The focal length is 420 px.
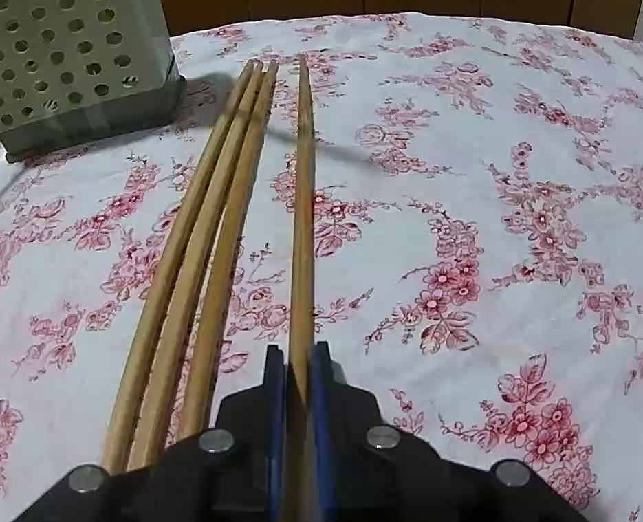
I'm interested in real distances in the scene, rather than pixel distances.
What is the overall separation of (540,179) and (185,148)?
18.1cm

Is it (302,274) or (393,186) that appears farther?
(393,186)

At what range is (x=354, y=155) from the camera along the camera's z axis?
7.79 inches

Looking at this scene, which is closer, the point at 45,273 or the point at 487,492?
the point at 487,492

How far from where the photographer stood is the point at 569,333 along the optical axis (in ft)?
0.43

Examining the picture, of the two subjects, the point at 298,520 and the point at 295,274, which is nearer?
the point at 298,520

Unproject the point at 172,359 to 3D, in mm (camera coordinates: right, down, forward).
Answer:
(-50, 33, 133)

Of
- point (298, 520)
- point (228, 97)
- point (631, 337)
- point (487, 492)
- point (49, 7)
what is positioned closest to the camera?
point (487, 492)

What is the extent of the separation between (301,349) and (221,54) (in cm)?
24.1

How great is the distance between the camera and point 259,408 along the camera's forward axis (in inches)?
3.53

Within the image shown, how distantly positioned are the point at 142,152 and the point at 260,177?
0.07 m

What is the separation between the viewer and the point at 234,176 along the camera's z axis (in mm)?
187

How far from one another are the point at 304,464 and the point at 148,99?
0.20 meters

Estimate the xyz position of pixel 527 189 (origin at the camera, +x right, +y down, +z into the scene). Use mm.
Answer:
(97, -33, 179)

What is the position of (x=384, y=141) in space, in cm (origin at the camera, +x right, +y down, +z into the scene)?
(3.2, -6.0, 20.4)

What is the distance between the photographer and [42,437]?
11.6cm

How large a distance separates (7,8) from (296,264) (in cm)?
20.1

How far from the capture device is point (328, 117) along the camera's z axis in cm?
22.0

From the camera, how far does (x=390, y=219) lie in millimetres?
171

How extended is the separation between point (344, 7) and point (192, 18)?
503mm

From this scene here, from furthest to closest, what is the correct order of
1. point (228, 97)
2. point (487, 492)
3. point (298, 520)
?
1. point (228, 97)
2. point (298, 520)
3. point (487, 492)

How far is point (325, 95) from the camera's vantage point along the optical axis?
0.23 meters

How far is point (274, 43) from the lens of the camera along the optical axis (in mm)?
285
